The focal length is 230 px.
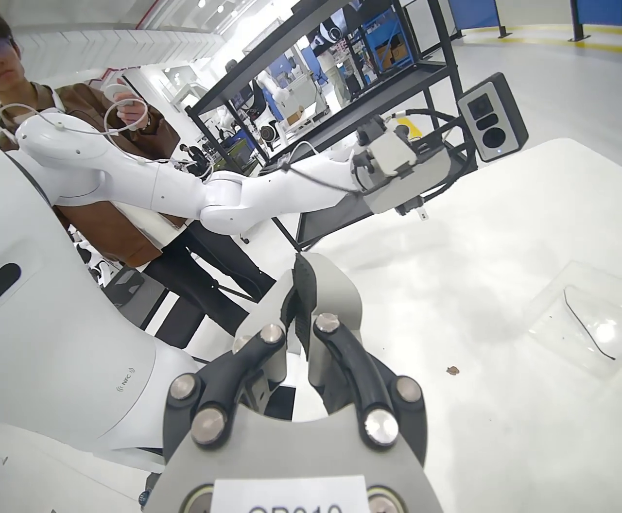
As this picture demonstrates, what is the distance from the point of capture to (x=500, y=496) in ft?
0.626

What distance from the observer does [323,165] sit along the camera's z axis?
0.356 meters

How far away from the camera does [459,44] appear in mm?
2975

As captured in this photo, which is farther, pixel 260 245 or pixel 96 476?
pixel 260 245

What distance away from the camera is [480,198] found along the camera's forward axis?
0.432 metres

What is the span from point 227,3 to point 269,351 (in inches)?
232.18

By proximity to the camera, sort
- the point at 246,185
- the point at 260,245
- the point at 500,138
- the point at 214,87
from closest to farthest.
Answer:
the point at 500,138, the point at 246,185, the point at 214,87, the point at 260,245

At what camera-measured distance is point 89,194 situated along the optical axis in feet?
1.306

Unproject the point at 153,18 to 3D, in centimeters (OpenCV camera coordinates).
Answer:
(-217.1, -359.3, 318.4)

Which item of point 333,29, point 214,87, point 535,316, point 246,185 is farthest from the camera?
point 333,29

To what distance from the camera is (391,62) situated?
3.133 metres

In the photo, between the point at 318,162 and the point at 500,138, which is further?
the point at 318,162

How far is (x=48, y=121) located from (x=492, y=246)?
70.4cm

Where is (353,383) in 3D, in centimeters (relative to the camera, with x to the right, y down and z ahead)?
(1.5, 3.6, 6.7)

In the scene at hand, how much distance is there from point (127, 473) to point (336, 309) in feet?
5.218

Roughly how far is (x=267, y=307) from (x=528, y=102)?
230.0cm

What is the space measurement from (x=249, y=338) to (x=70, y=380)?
1.259 ft

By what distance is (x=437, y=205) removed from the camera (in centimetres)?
48.5

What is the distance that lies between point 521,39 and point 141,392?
3.907m

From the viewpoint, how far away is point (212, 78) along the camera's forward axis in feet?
15.341

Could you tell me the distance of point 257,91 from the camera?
2.162 meters

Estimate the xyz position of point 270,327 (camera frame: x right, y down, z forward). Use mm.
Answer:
(-11, 26, 86)

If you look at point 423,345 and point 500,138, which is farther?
point 423,345
